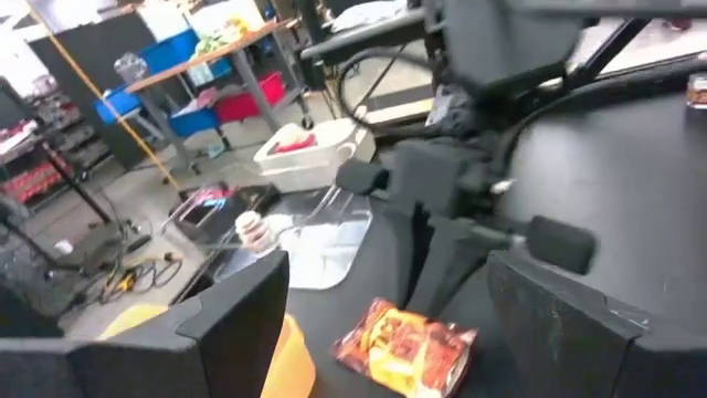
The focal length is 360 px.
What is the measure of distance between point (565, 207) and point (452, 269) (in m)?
0.231

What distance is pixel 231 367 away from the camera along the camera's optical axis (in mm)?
69

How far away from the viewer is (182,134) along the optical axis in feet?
12.126

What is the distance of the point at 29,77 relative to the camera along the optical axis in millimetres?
4129

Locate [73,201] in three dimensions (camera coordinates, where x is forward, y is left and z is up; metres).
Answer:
(4.137, 3.306, 0.008)

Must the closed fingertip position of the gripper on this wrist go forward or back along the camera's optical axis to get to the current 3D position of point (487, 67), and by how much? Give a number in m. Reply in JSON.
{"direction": "forward", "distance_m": 0.074}

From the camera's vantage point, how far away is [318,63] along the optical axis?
1.096 m

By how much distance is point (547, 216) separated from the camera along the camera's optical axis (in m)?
0.397

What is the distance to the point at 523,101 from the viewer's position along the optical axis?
0.240 metres

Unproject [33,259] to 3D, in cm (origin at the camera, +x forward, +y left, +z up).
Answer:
(288.4, 262.8, -46.2)

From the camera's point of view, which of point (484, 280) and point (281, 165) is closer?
point (484, 280)

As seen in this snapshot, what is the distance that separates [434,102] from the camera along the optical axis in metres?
0.718

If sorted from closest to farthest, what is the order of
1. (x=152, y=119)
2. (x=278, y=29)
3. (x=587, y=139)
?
1. (x=587, y=139)
2. (x=278, y=29)
3. (x=152, y=119)

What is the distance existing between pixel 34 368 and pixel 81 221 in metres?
4.431

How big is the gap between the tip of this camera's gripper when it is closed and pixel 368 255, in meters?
0.345

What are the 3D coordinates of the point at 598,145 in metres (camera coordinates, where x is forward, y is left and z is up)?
(0.463, -0.315, 0.074)

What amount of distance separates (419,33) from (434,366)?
86.4 centimetres

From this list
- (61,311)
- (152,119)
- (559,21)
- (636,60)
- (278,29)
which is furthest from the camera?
(152,119)

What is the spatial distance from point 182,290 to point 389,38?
2.612 feet

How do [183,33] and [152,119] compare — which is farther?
[152,119]

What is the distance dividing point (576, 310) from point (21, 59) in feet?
19.159

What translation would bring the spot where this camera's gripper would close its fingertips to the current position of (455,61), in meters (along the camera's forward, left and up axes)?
(0.079, -0.042, 0.094)

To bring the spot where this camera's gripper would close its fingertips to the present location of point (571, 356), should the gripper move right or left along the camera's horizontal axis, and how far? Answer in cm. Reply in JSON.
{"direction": "right", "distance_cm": 3.3}

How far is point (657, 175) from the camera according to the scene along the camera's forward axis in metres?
0.387

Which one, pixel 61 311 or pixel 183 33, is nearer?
pixel 61 311

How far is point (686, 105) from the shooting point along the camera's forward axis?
466 millimetres

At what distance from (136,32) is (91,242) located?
245.8 centimetres
